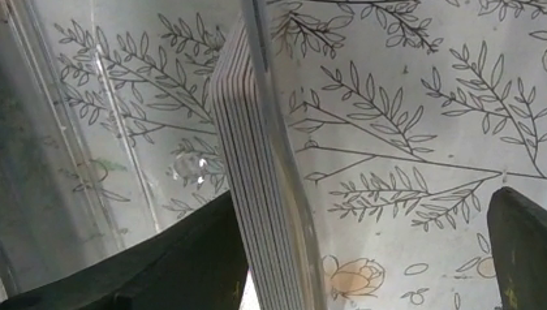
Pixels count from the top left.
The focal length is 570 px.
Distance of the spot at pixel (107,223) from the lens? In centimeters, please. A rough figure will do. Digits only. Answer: 19
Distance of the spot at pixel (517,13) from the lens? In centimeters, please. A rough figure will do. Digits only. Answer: 14
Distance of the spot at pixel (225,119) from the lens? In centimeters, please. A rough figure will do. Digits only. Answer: 10
